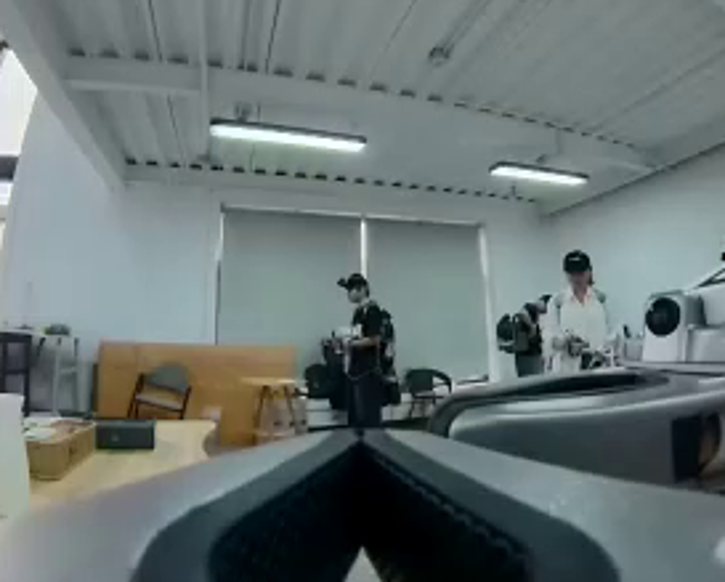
Operator: How far from the camera would you say pixel (131, 362) is?
Robot: 368 cm
Operator: Pixel (495, 349) and pixel (678, 94): which is further from the camera?
Robot: Pixel (495, 349)
Operator: Give me the depth of pixel (309, 6).
Robot: 190 cm
